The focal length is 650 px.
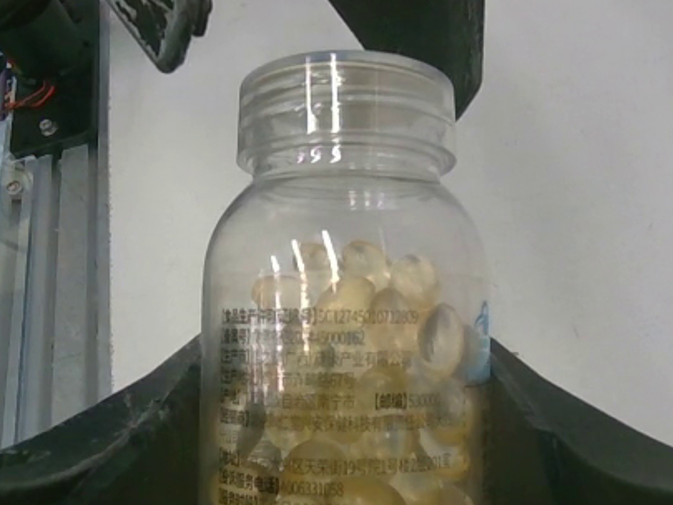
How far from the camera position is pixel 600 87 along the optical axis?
44.3 cm

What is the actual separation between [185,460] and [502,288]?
0.297m

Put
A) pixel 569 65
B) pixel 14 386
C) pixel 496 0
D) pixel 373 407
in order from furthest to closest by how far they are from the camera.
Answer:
pixel 496 0
pixel 569 65
pixel 14 386
pixel 373 407

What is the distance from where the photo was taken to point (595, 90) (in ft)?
1.451

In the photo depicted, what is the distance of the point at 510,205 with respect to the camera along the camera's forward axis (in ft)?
1.326

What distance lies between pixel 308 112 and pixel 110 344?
34.0cm

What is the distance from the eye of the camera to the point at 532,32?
48.4 cm

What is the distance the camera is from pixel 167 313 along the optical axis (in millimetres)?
407

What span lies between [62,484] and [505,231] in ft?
1.178

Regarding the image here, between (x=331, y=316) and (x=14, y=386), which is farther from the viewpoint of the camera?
(x=14, y=386)

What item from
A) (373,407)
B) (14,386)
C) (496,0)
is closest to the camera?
(373,407)

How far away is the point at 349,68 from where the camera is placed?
0.100 m

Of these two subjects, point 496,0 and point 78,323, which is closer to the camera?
point 78,323

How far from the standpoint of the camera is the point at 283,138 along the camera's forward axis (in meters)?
0.102

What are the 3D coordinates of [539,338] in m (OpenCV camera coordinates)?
(0.112, 0.047, 0.354)

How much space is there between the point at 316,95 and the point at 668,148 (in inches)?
14.78

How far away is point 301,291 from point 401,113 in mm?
32

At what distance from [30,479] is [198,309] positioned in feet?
1.134

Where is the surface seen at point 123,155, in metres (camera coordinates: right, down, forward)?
(-0.160, -0.073, 0.491)

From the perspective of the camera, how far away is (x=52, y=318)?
0.424 m

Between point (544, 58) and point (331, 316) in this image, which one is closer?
point (331, 316)

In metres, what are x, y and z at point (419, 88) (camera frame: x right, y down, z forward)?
(0.013, -0.026, 0.103)

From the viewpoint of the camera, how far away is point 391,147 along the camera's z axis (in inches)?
3.97
